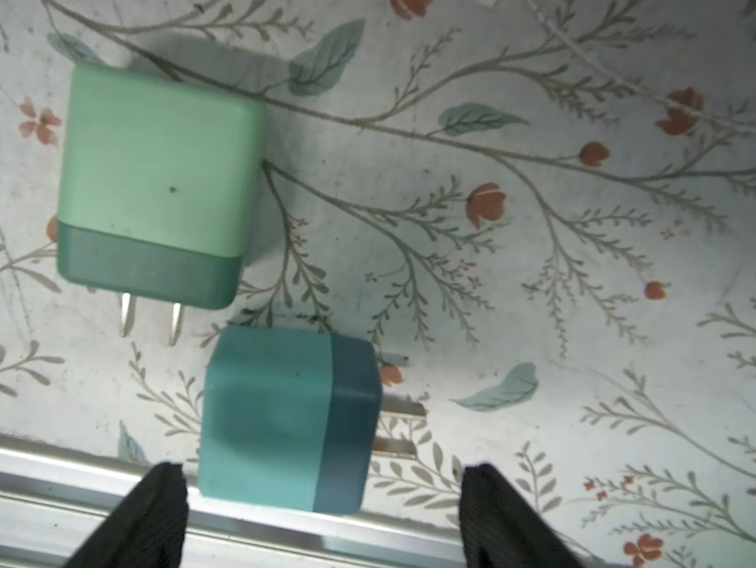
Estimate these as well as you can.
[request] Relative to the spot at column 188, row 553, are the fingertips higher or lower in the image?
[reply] higher
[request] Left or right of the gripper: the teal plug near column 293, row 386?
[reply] left
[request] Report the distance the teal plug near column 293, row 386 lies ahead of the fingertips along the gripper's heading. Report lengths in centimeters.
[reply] approx. 2.0 cm
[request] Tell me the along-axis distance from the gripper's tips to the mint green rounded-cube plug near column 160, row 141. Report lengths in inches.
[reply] approx. 1.1 in
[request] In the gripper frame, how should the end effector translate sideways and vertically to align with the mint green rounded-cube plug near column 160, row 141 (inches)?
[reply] 1.5 in left, then 2.5 in up
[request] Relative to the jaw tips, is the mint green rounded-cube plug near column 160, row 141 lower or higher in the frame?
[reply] higher
